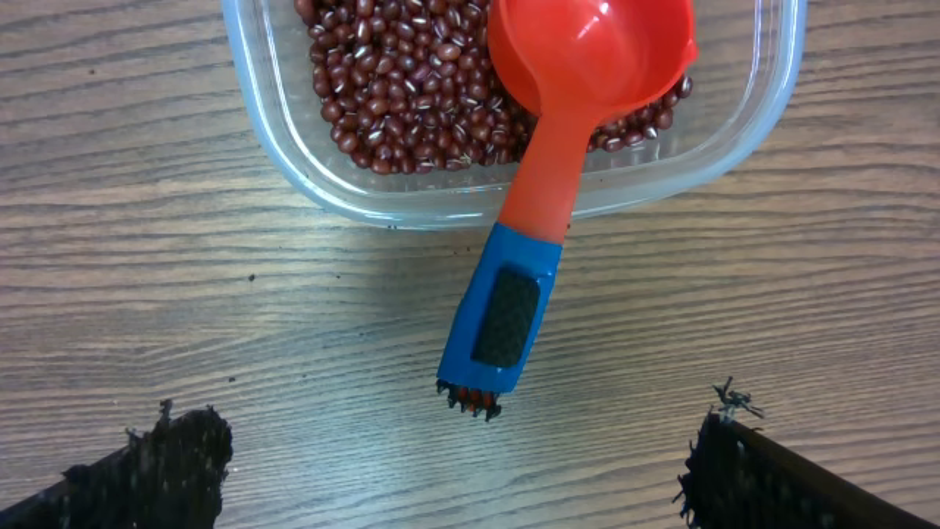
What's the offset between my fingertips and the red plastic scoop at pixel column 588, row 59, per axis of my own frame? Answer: 0.036 m right; 0.067 m up; 0.082 m forward
